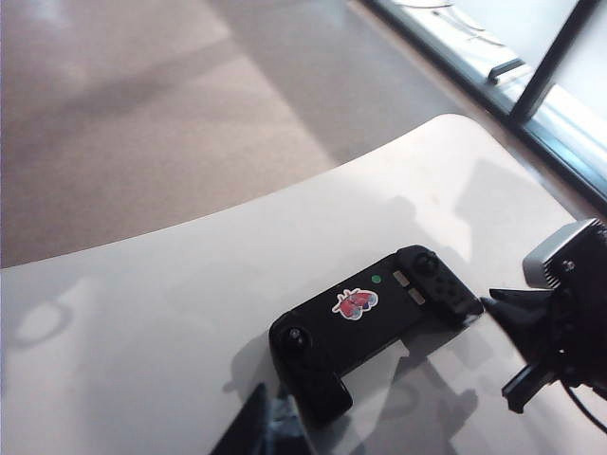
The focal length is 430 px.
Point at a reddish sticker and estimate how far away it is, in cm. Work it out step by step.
Pixel: (358, 300)
Edge pixels: (337, 296), (370, 309)
Size in the image = sqrt((370 - 337)**2 + (309 - 296)**2) = 35 px
Physical size ~ 3.8 cm
Distance = focal length * physical size / size in the image = 430 * 3.8 / 35 = 46.7 cm
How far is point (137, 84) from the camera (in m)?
1.657
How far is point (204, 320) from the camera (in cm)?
45.4
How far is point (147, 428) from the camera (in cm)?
39.4
